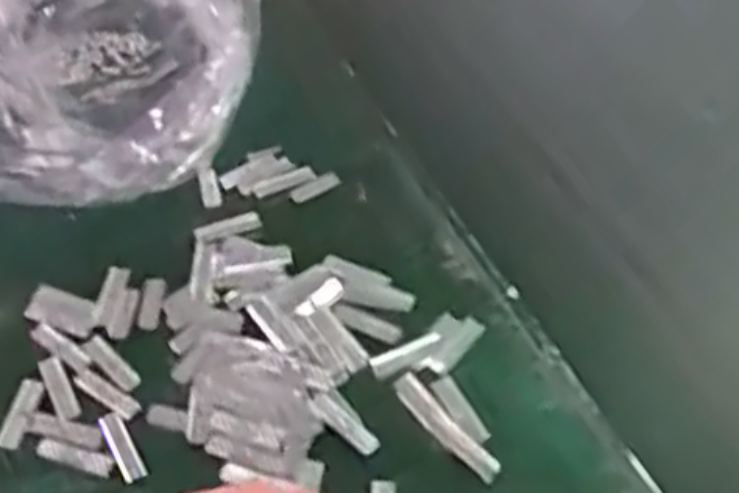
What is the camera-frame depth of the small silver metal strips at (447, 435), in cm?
39.1
